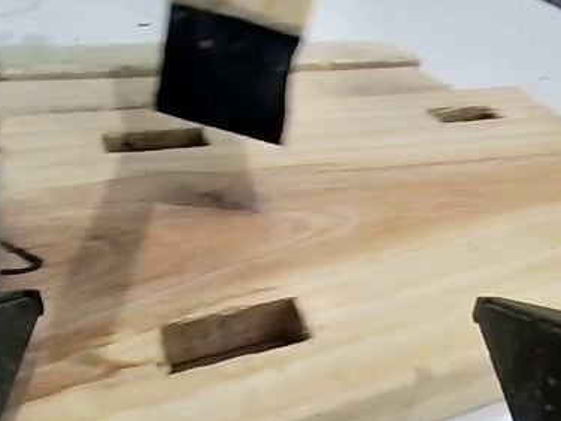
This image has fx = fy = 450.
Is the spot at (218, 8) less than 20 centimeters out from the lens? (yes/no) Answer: yes
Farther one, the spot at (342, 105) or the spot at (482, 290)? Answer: spot at (342, 105)
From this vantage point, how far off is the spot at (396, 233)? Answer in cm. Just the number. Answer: 14.2
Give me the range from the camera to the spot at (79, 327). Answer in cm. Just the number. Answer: 10.0
